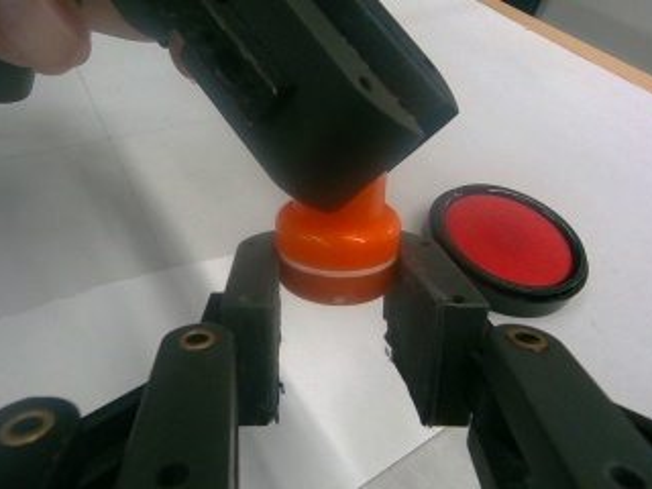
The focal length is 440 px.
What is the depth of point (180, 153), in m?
0.224
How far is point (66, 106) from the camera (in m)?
0.238
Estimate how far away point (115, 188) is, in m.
0.201
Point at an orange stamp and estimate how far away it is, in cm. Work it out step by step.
Position in the image: (339, 249)
Endpoints: (280, 264), (400, 232)
Apparent span = sqrt((400 - 280)**2 + (264 - 232)**2) = 124 px
Physical span ~ 2.2 cm
Depth = focal length * physical span / apparent span = 440 * 2.2 / 124 = 7.8 cm
